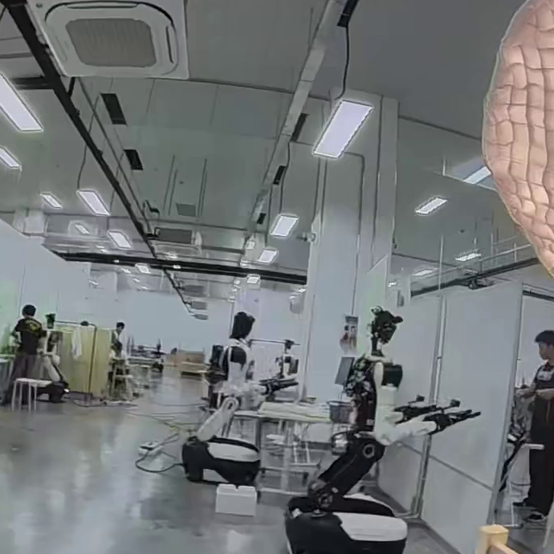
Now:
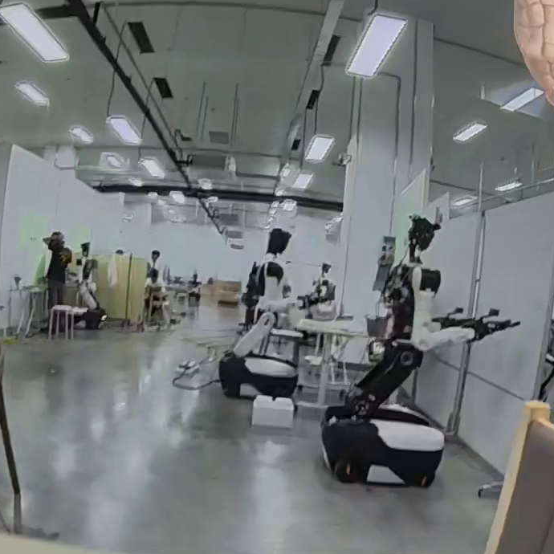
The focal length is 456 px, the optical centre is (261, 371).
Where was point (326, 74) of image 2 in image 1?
[293, 150]
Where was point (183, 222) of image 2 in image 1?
[148, 291]
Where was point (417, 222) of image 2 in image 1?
[380, 314]
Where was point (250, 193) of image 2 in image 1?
[215, 266]
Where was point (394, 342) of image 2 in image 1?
[357, 434]
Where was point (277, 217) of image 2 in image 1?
[241, 292]
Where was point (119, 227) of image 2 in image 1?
[84, 294]
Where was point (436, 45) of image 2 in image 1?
[400, 122]
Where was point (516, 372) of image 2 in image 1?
[478, 456]
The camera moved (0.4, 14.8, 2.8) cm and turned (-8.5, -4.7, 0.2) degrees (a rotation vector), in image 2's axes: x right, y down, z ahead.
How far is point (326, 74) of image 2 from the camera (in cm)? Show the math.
Match in image 1: (293, 150)
Lens distortion: too large to triangulate
Estimated depth: about 612.9 cm
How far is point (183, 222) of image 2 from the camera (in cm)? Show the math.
Match in image 1: (148, 291)
Lens distortion: too large to triangulate
Estimated depth: about 748.6 cm
